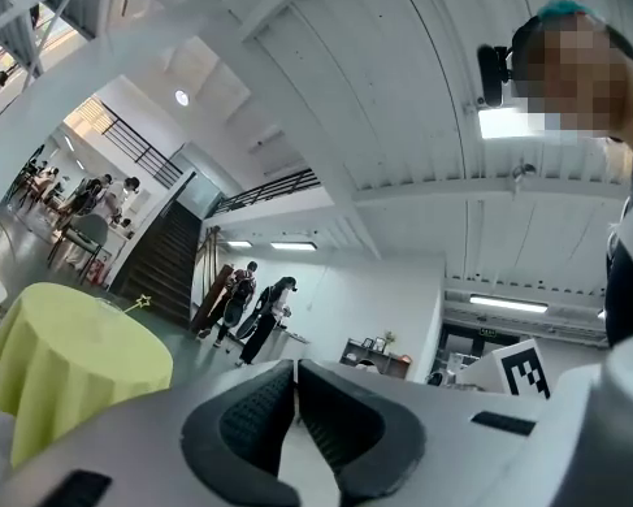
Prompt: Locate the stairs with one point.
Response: (157,260)

